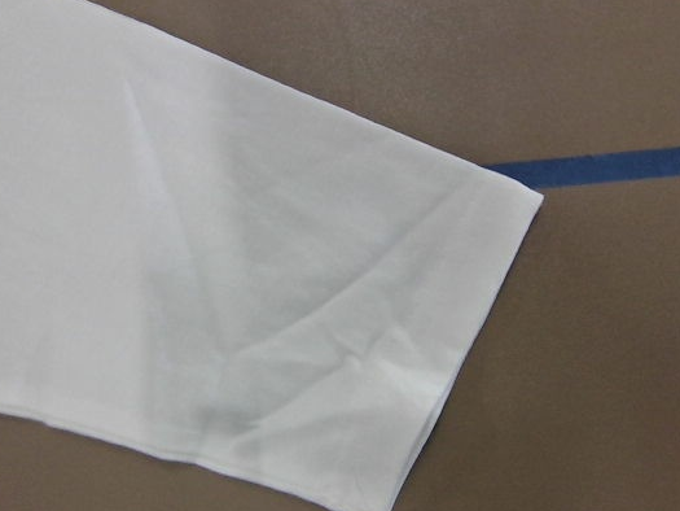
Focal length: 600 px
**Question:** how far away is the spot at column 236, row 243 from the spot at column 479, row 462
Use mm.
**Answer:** 112 millimeters

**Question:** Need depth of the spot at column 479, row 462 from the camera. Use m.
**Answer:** Somewhere near 0.198 meters.

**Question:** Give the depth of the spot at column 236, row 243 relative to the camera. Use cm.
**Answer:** Depth: 21.3 centimeters.

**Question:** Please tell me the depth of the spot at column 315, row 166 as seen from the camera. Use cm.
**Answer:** The camera is 21.2 centimeters from the spot at column 315, row 166.

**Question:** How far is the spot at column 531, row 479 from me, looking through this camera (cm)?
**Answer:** The camera is 19.6 centimeters from the spot at column 531, row 479.

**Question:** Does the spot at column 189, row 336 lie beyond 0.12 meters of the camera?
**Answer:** yes

